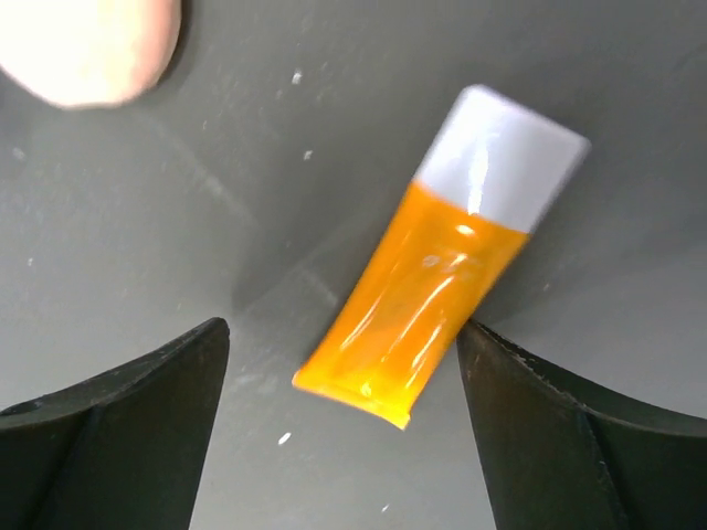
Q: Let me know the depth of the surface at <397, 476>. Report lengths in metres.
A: 0.191 metres
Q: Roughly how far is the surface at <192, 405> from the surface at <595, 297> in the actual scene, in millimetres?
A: 128 millimetres
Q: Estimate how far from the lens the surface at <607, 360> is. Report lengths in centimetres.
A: 15.2 centimetres
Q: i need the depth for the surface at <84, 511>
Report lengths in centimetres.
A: 6.9 centimetres
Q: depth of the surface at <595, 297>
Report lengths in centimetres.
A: 14.1 centimetres
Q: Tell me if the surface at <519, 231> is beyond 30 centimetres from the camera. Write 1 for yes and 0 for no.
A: 0
